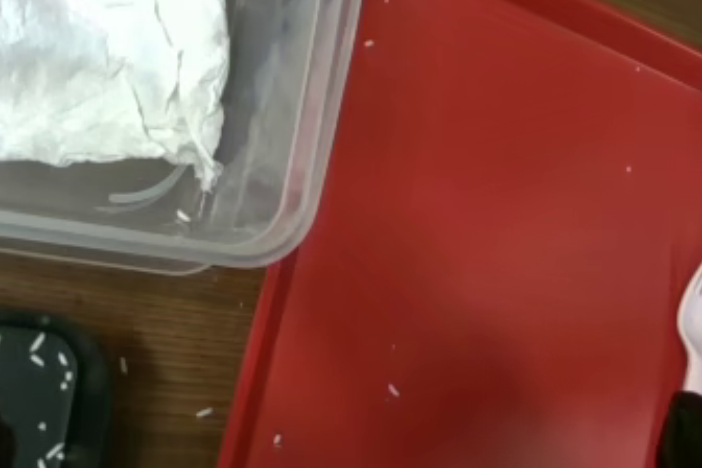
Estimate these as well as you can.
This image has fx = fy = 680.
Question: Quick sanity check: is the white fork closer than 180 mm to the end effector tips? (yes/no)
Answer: No

